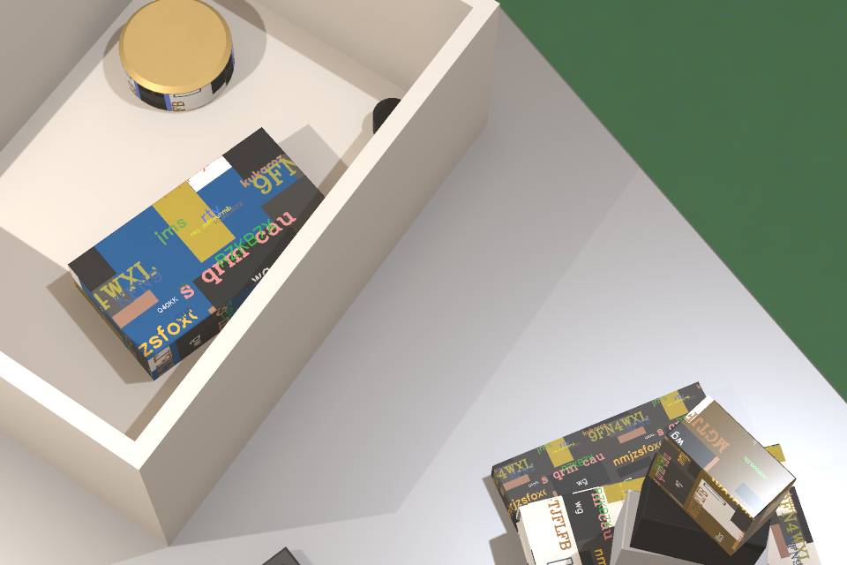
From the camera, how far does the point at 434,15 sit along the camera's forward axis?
4.277 feet

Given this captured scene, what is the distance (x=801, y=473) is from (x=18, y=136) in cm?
62.7

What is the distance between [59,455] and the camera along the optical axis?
1250 mm

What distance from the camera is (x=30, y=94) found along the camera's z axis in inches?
54.76

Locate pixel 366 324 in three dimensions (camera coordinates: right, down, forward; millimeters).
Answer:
(-41, 30, 1352)

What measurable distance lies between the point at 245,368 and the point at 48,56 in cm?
32.7

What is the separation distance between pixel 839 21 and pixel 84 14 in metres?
1.289

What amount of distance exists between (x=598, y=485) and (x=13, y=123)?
1.672ft

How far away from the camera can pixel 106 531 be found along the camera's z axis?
1286 millimetres

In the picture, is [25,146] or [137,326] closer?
[137,326]

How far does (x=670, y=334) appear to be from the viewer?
1.353m

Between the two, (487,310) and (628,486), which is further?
(487,310)

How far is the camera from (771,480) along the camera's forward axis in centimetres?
102.3

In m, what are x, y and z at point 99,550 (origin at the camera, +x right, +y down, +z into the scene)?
(-0.222, 0.184, 1.280)

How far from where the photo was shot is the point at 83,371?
133.0 cm

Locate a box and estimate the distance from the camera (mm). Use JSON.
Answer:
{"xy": [720, 475], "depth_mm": 1024}

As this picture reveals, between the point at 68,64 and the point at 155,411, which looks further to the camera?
the point at 68,64

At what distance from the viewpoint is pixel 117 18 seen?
144.8 cm
